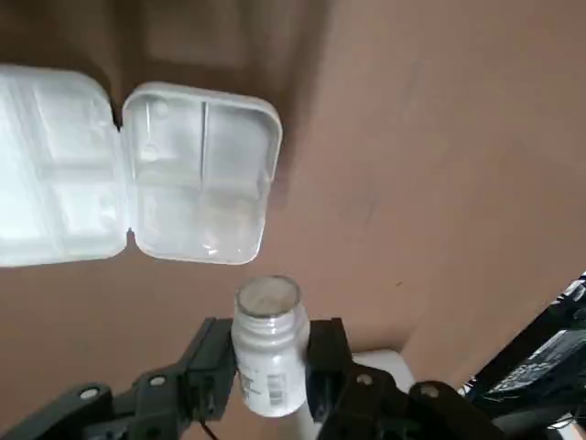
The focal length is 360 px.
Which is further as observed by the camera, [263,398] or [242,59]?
[242,59]

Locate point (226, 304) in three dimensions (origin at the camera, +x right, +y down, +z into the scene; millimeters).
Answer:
(-58, 68, 298)

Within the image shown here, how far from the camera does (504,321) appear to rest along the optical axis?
43.3 centimetres

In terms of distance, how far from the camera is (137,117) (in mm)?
165

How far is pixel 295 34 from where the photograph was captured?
16.8 centimetres

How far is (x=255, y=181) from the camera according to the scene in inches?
7.76

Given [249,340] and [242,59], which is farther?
[242,59]

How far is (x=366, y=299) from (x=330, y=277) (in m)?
0.056

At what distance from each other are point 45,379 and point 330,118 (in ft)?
1.104

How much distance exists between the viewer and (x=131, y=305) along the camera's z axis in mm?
274

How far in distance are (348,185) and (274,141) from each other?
76mm

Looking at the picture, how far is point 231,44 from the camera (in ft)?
0.542

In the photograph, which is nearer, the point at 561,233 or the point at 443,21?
the point at 443,21

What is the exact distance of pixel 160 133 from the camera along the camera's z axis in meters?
0.174

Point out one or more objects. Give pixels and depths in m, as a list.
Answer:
- medicine box (197,174): 0.191 m
- medicine bottle (266,316): 0.113 m

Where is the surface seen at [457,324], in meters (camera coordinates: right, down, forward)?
(0.189, 0.118, 0.412)

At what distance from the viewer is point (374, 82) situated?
192 millimetres

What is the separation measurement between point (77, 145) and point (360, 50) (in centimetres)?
14.7
